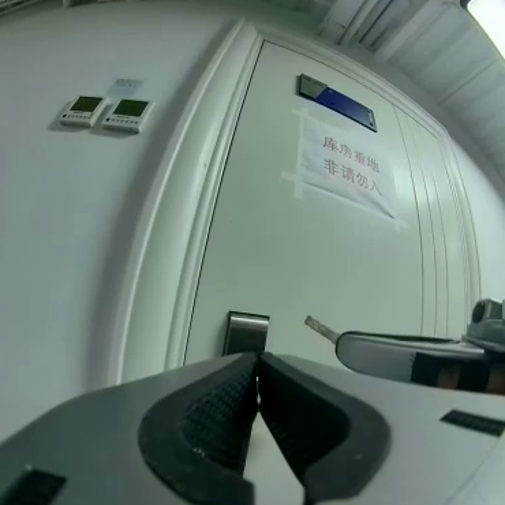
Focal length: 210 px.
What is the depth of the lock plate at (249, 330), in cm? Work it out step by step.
True size: about 6.9 cm
Opposite edges: (225, 332), (267, 338)
Apparent size = sqrt((267 - 225)^2 + (338 - 332)^2) = 42 px
Distance from the camera = focal length * true size / apparent size = 210 * 6.9 / 42 = 34.5 cm
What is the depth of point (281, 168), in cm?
41.3
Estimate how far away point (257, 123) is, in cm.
42.5
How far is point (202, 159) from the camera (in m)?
0.35
